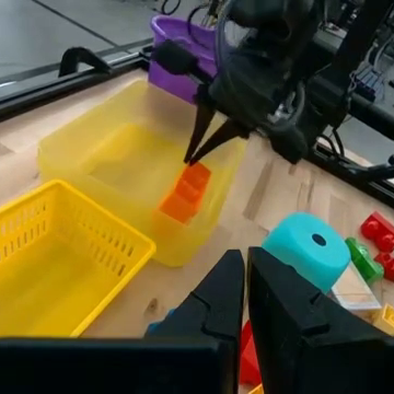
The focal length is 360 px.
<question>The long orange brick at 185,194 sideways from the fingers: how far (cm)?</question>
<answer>left by 4.0 cm</answer>
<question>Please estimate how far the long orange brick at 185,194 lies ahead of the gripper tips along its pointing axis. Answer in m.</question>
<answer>0.272 m</answer>
